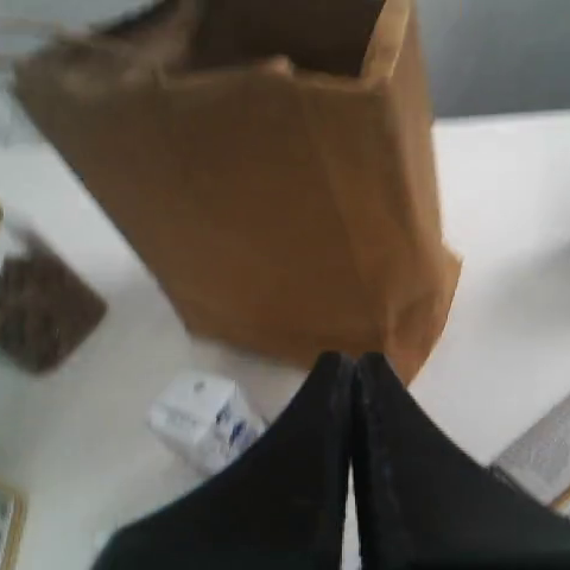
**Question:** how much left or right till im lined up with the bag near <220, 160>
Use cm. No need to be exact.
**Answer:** left: 7 centimeters

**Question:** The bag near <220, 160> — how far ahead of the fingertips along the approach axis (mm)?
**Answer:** about 226 millimeters

